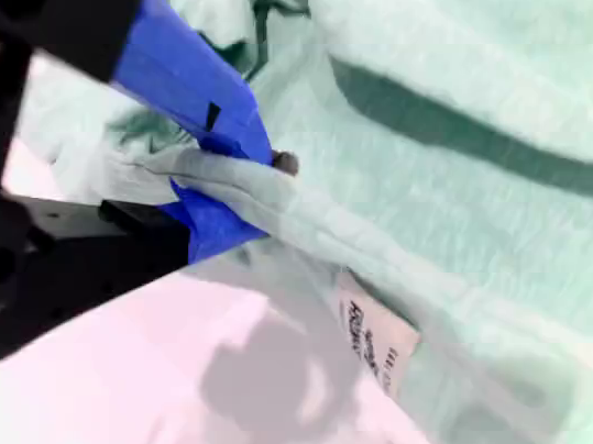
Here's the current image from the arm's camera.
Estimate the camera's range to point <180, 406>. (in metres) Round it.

0.16 m

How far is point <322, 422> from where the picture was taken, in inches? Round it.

6 in

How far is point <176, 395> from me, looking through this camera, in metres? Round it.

0.16 m

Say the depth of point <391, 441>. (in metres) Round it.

0.13 m

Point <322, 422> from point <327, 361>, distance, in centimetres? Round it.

2 cm

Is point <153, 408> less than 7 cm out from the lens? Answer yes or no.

No

